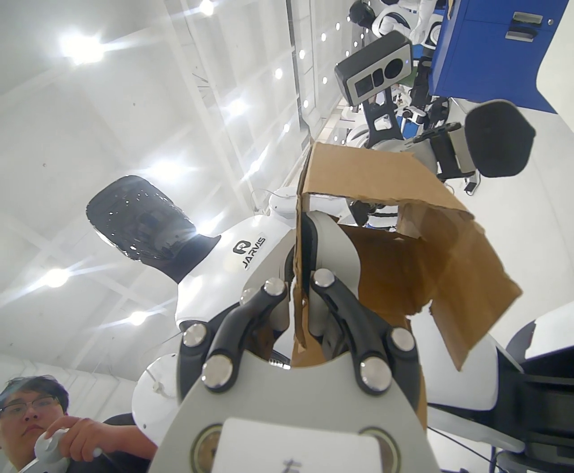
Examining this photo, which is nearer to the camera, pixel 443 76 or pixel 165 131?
pixel 443 76

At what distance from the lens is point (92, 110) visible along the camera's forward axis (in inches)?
93.77

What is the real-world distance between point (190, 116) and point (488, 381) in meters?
4.235

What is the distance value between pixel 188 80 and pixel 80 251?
293.0 centimetres

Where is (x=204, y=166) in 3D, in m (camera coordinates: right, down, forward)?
(-1.668, -1.105, 3.845)

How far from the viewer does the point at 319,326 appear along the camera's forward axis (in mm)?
89

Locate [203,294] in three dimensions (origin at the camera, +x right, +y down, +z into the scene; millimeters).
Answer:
(-168, 122, 381)

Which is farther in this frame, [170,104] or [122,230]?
[170,104]

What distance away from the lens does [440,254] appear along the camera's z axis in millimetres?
136

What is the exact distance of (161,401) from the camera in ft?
0.975

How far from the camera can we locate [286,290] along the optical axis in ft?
0.284

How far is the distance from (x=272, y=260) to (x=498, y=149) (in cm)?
19.3

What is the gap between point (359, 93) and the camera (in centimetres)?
20.8

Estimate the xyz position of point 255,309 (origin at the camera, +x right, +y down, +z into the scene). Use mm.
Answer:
(-15, 30, 78)

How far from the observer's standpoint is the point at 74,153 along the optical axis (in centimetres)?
235.1

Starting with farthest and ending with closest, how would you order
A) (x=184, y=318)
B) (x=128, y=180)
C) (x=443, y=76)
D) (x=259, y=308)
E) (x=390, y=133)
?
(x=443, y=76) → (x=128, y=180) → (x=184, y=318) → (x=390, y=133) → (x=259, y=308)

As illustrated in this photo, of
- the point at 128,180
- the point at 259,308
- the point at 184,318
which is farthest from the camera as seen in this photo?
the point at 128,180

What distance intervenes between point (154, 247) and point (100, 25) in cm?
359.2

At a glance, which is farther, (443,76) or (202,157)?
(202,157)

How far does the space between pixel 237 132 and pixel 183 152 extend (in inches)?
51.58

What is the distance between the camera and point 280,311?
85 mm

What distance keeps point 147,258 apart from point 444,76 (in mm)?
1452

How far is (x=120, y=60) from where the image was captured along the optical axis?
2.467 metres
